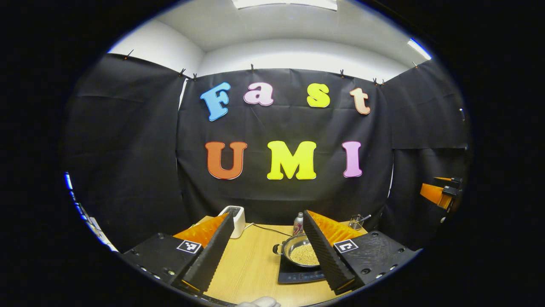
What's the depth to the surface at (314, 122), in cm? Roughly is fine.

88 cm

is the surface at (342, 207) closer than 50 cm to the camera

no

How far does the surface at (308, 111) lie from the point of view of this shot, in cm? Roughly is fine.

88 cm

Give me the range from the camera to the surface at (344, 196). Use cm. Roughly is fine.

85 cm

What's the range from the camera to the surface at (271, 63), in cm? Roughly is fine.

96 cm

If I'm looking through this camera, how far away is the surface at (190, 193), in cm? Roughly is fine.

89 cm

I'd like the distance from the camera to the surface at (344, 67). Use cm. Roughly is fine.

90 cm

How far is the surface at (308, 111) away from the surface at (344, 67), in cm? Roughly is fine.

75 cm

